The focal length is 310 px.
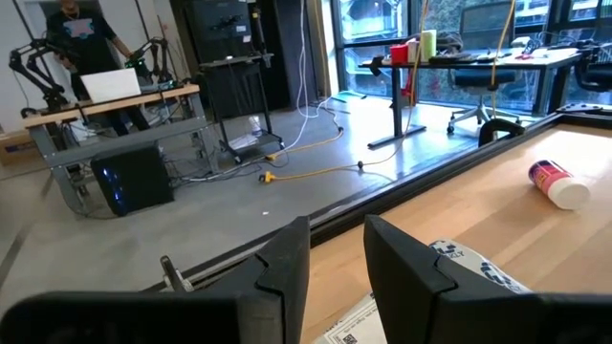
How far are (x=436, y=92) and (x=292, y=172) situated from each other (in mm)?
2303

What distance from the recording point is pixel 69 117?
7.439ft

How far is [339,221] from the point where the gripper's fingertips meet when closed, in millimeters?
320

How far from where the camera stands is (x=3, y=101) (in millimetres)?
3764

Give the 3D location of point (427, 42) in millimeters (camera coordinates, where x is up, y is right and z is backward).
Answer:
(1048, 940, -2425)

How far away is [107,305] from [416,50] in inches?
110.81

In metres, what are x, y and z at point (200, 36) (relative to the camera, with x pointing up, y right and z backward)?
(1.376, -1.081, -3.053)

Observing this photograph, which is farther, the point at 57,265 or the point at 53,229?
the point at 53,229

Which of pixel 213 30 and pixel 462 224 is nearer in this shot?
pixel 462 224

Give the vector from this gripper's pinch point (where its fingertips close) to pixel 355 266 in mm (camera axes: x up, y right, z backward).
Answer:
(-88, 44, -251)

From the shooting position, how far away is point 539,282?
0.303 m

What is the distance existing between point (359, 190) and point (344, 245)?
2063 millimetres

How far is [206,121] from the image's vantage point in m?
2.958

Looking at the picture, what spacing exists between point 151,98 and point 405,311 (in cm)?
286.6

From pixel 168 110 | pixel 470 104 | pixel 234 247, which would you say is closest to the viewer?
pixel 234 247

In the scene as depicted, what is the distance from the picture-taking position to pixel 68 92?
2.489 m

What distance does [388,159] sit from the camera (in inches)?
115.40

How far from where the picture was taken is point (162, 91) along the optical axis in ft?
8.542

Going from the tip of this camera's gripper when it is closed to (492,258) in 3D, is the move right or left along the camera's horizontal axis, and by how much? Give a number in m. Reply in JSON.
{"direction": "right", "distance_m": 0.195}

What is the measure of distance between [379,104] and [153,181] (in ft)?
10.963

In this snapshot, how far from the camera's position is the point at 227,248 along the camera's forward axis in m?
1.923

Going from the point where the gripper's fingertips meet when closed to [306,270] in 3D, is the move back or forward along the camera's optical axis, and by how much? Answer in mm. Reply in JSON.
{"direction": "back", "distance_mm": 22}

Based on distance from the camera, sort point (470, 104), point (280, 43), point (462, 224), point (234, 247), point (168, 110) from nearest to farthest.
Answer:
1. point (462, 224)
2. point (234, 247)
3. point (168, 110)
4. point (470, 104)
5. point (280, 43)

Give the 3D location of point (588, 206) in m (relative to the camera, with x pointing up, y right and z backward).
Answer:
(-0.042, 0.366, -0.400)

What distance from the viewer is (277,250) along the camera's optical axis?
75 mm

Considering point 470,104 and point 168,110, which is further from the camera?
point 470,104

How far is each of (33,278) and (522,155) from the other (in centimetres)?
256.7
